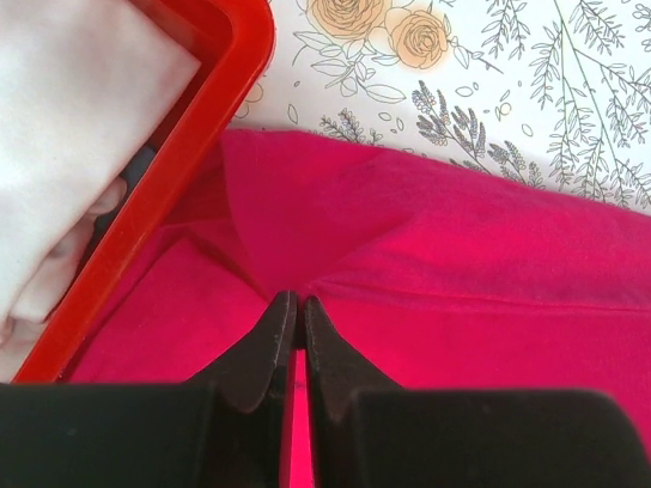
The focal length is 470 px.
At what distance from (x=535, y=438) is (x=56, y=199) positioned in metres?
0.204

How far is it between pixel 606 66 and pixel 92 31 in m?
0.247

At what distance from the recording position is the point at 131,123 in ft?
0.658

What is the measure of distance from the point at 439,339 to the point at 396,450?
0.237 meters

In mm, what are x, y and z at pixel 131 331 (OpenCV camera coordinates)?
(-106, 48, 250)

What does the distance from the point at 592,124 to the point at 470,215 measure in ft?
0.269

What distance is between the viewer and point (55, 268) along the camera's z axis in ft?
0.631

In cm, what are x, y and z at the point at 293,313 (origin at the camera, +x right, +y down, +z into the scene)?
(-0.9, 1.9, 12.5)

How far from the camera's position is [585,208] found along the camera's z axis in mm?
254

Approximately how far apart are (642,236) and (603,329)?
54 millimetres

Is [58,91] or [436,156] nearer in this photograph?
[58,91]

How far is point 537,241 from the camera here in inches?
9.78

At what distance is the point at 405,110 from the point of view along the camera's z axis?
24.3 cm

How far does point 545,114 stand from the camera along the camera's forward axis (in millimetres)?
248

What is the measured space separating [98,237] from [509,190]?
20.9 cm

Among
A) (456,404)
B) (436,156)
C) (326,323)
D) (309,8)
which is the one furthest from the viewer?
(436,156)

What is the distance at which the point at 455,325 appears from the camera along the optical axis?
0.843 ft

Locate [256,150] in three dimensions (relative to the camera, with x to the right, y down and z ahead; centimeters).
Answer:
(-3.4, -4.6, 22.8)

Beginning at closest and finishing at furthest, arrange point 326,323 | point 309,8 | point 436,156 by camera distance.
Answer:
1. point 326,323
2. point 309,8
3. point 436,156

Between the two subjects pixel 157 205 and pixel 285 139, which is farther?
pixel 285 139

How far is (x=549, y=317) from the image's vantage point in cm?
26.0

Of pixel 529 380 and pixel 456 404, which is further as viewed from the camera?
pixel 529 380

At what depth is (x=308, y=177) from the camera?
23.5 centimetres
